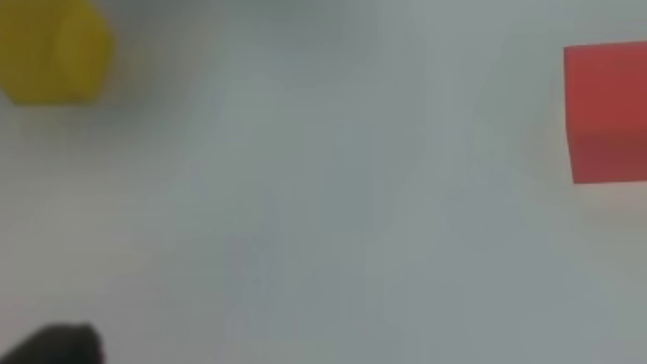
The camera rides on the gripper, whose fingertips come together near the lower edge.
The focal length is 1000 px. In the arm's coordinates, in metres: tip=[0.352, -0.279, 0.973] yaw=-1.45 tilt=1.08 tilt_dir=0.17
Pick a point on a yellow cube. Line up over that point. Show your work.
Yellow cube: pixel (45, 44)
Spot straight below the gripper: below the picture
Gap right in the picture ≈ -0.172 m
Gap up in the picture ≈ 0.216 m
Picture right, in the arm's axes = (cos(yaw), sin(yaw)) = (cos(-1.45), sin(-1.45)) = (0.121, -0.993)
Picture up, in the arm's axes = (-sin(yaw), cos(yaw)) = (0.993, 0.121)
Move = gap right * picture right + gap up * picture up = -0.172 * (0.121, -0.993) + 0.216 * (0.993, 0.121) = (0.194, 0.197) m
New position = tip + move = (0.352, -0.279) + (0.194, 0.197) = (0.546, -0.082) m
Distance to move = sqrt(0.194^2 + 0.197^2) = 0.276 m
Lined up before moving (within 0.02 m)? 0.276 >= 0.02, so no
